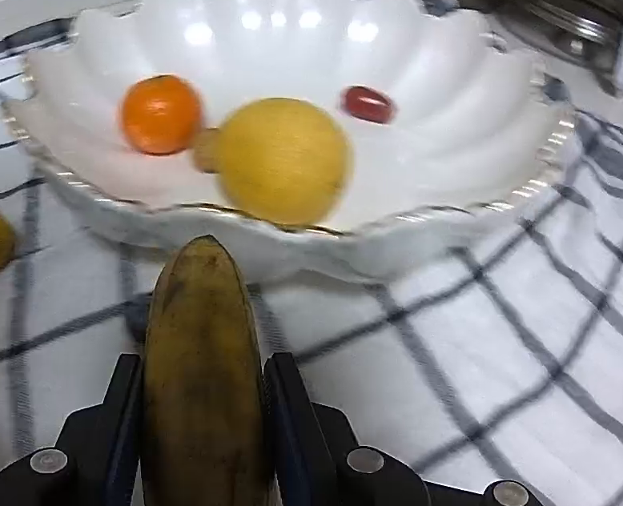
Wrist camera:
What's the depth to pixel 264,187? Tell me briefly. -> Close to 7.9 inches.
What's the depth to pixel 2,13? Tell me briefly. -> Close to 15.8 inches.
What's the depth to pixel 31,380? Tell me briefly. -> Close to 6.6 inches.
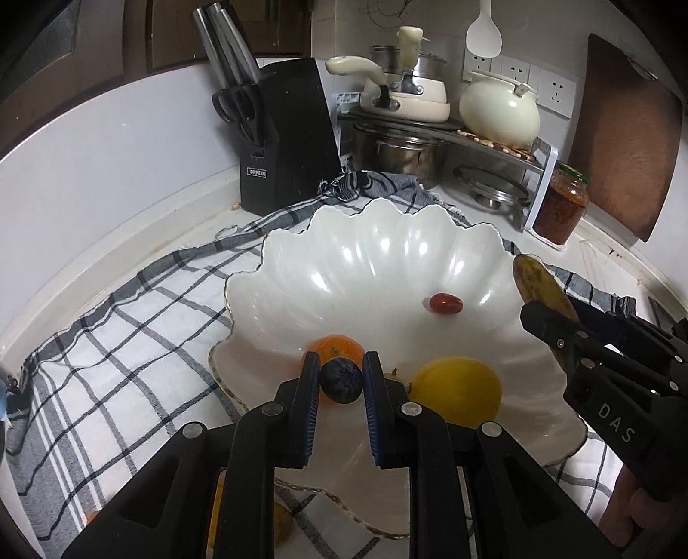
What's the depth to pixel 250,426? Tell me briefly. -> Close to 2.6 inches.
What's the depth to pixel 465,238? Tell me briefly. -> Close to 10.2 inches.
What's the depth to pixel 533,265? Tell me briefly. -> Close to 5.4 inches.
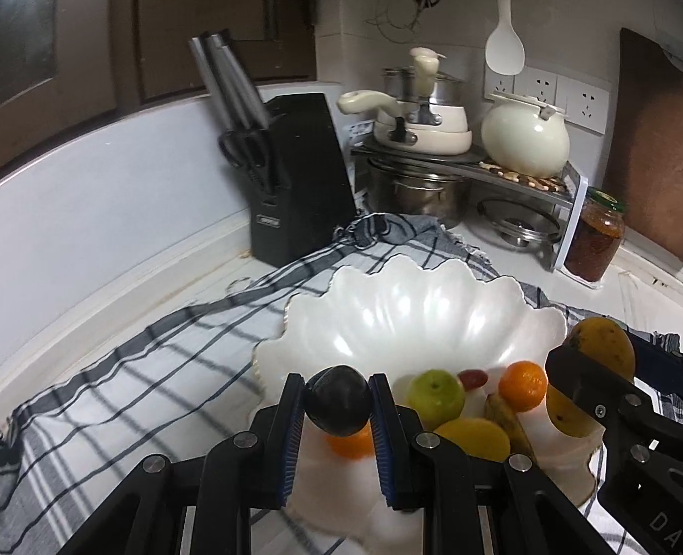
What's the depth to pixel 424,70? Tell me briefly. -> Close to 11.2 inches.
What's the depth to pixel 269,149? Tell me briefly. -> Close to 12.7 inches.
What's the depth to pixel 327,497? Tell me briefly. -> Close to 6.2 inches.
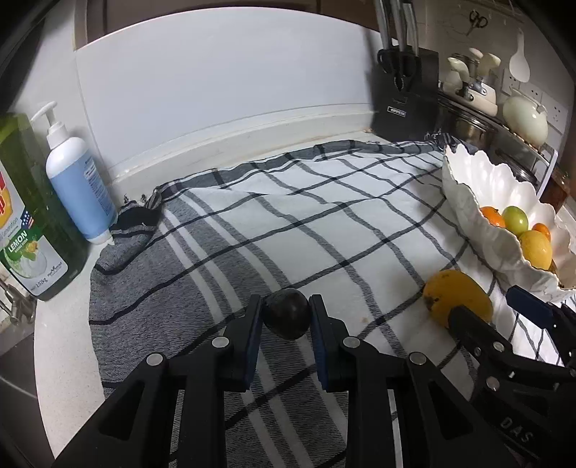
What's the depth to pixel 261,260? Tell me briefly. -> Close to 7.5 inches.
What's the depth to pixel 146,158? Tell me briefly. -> Close to 9.7 inches.
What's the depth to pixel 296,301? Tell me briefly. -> Close to 4.3 inches.
